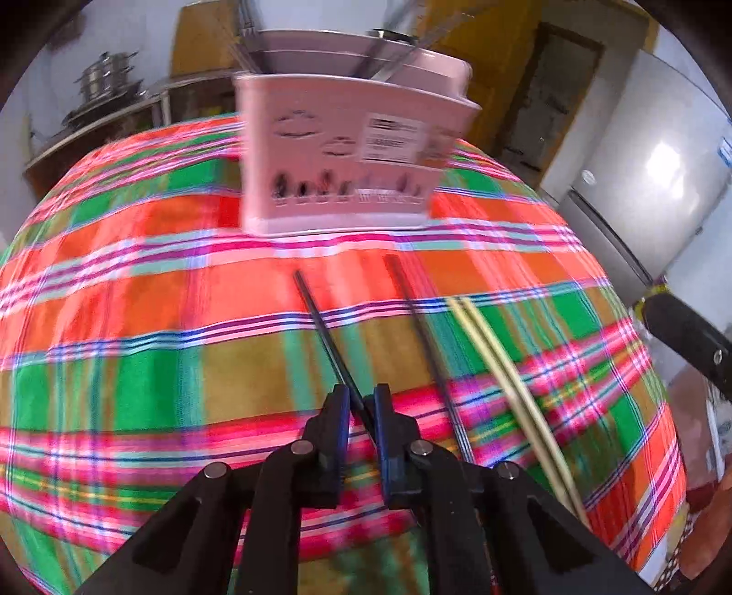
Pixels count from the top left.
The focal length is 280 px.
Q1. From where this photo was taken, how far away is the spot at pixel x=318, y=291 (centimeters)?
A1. ~15.8 cm.

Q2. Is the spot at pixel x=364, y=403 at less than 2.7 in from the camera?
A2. No.

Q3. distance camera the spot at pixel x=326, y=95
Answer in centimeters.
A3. ~11.0 cm.

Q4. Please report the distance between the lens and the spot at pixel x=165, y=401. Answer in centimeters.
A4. ~10.6 cm.

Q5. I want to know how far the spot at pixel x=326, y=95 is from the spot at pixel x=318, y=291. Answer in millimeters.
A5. ~110 mm.

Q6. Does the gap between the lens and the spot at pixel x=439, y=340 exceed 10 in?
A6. No.

